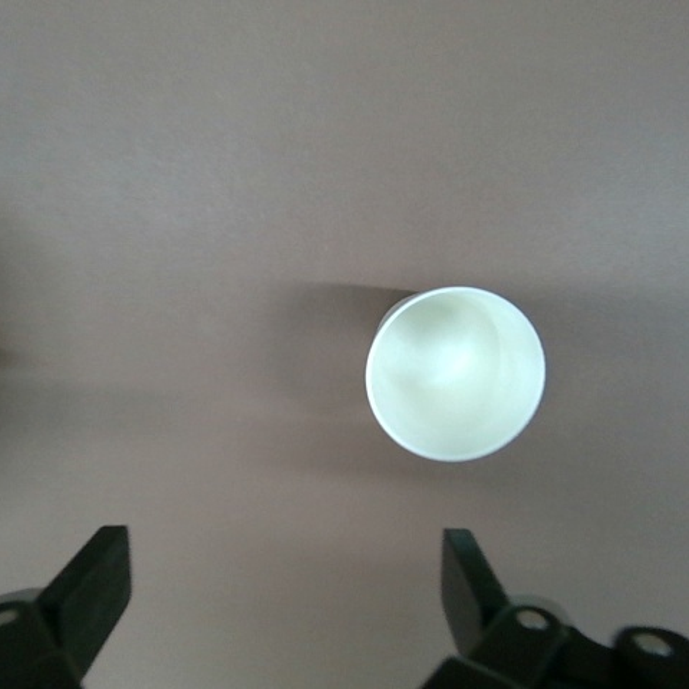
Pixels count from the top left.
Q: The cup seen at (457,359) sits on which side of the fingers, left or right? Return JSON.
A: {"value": "right"}
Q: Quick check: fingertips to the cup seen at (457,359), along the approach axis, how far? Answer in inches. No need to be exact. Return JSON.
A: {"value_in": 6}
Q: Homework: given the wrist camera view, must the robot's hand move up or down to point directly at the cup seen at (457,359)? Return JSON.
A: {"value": "up"}
